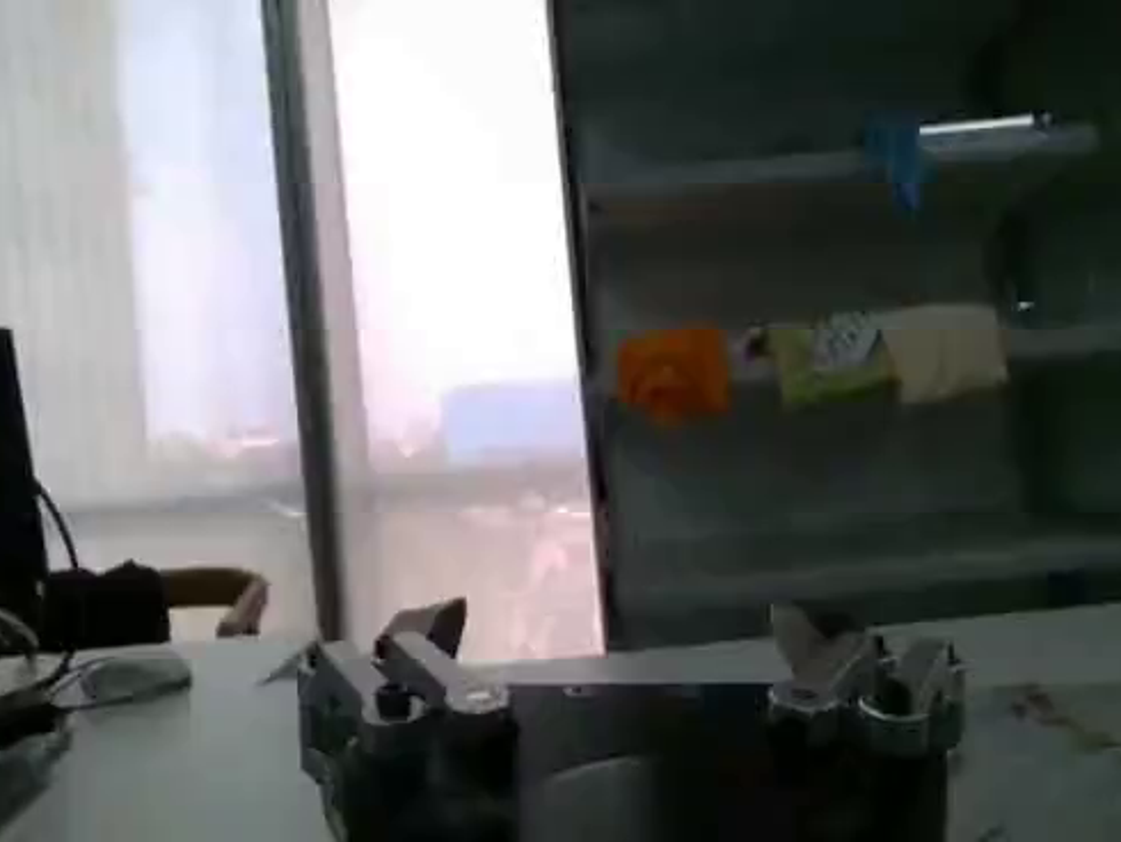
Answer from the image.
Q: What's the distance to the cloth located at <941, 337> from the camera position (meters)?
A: About 1.25 meters.
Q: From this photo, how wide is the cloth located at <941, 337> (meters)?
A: About 0.19 meters.
